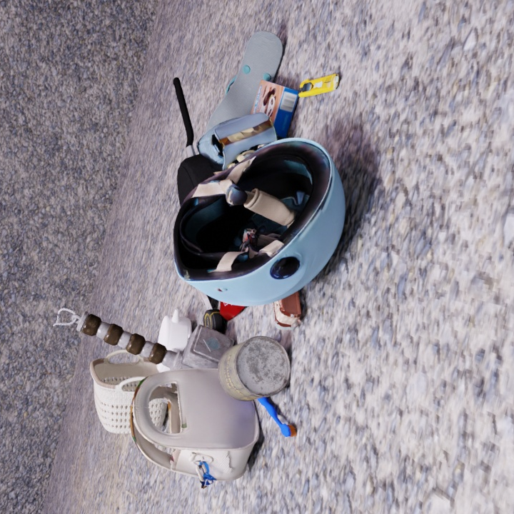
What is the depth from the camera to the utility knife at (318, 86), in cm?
108.2
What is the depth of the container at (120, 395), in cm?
156.5
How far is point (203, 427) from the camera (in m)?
1.004
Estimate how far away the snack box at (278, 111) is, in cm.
123.1
